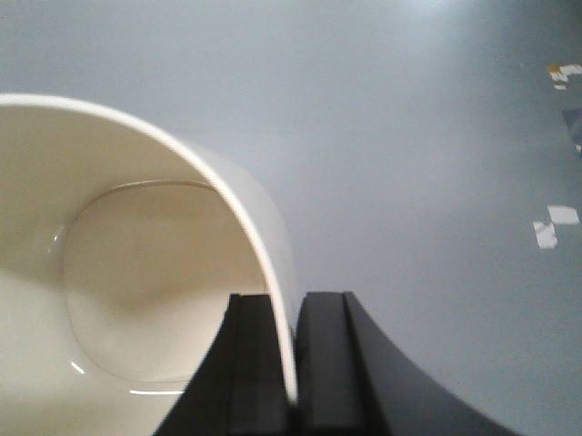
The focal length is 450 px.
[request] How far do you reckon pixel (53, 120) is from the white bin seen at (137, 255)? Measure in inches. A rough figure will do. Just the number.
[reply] 3
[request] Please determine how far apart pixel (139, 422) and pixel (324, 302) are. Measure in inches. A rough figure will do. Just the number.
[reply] 4
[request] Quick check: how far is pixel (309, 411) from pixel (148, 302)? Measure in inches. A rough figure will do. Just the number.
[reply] 5
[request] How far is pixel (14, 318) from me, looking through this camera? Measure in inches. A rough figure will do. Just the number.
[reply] 7
